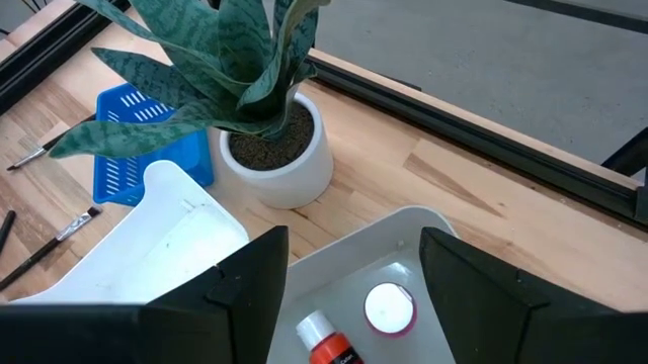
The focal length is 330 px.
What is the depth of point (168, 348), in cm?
4.1
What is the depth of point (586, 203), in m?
0.289
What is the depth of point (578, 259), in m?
0.271
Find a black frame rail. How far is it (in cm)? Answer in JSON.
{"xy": [44, 55], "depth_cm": 51.3}
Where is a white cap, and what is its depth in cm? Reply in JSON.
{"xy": [316, 329], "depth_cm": 25.5}
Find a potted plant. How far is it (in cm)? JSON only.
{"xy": [228, 84], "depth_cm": 20.4}
